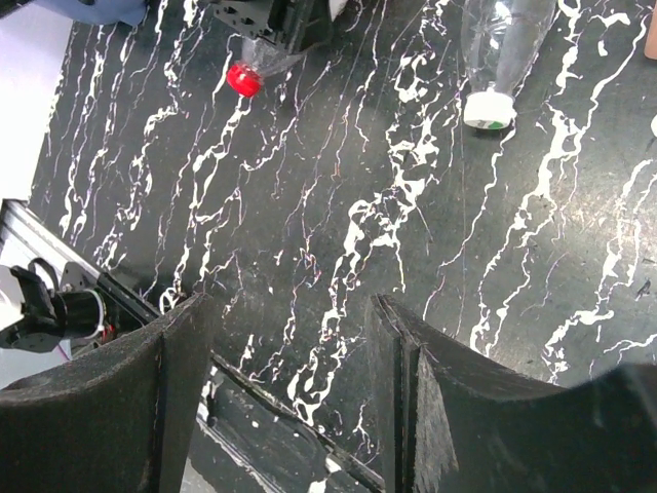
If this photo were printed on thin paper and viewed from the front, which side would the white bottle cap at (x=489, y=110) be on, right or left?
right
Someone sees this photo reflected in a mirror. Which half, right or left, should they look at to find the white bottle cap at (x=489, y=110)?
left
